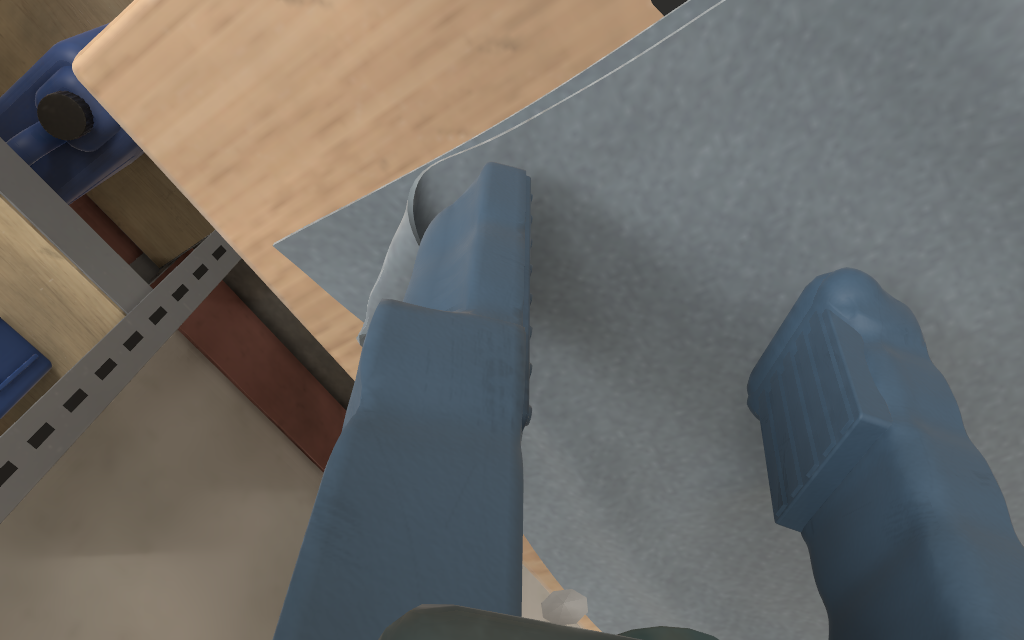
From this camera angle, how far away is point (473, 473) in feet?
0.24

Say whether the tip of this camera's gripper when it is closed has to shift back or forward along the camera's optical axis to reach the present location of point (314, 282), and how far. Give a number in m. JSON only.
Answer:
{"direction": "forward", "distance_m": 0.025}

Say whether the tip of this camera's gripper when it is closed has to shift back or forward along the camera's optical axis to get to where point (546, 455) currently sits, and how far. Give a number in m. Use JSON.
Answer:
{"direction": "forward", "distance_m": 0.041}

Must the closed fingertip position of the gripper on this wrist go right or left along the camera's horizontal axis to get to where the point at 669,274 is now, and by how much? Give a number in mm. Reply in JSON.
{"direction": "right", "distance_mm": 34}

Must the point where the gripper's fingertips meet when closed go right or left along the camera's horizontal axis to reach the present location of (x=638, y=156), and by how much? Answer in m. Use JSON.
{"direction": "right", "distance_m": 0.025}

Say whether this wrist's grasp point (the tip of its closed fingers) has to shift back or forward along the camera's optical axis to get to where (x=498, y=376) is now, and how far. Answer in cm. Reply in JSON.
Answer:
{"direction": "back", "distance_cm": 6.3}

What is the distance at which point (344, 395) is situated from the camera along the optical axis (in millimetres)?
1398

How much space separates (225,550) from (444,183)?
1.07 meters

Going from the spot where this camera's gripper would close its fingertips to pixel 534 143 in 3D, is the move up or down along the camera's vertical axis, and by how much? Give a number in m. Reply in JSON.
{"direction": "up", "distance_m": 0.019}

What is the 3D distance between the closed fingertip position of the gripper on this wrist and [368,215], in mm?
35

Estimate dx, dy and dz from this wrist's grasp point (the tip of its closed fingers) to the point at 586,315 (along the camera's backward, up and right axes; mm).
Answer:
(-18, -15, 17)

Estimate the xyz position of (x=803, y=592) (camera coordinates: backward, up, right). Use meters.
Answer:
(-0.210, -0.079, 0.084)

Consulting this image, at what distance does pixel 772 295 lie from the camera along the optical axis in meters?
0.16

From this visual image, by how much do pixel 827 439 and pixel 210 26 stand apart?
0.451ft

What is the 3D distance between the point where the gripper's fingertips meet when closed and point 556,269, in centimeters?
1.6

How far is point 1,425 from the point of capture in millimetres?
710

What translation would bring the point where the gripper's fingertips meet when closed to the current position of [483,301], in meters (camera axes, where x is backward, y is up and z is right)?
(0.049, -0.014, -0.004)

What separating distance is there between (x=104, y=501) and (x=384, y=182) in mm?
979

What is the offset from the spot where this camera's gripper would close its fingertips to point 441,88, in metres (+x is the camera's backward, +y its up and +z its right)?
(0.005, 0.030, -0.014)

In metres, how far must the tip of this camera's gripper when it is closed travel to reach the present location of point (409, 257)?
0.02
